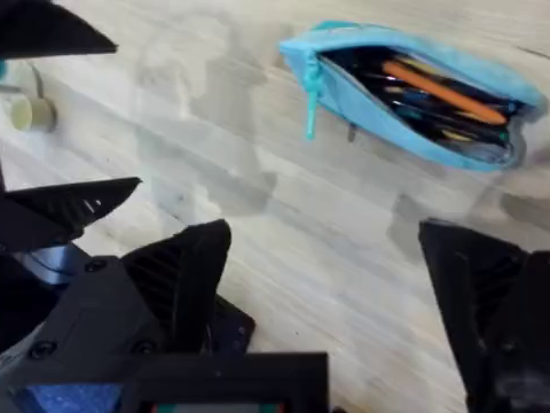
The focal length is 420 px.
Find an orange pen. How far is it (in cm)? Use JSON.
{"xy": [458, 99], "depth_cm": 34.5}
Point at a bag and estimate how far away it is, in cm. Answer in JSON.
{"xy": [408, 129], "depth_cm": 31.7}
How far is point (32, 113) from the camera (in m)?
0.623
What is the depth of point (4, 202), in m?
0.275
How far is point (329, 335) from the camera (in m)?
0.468
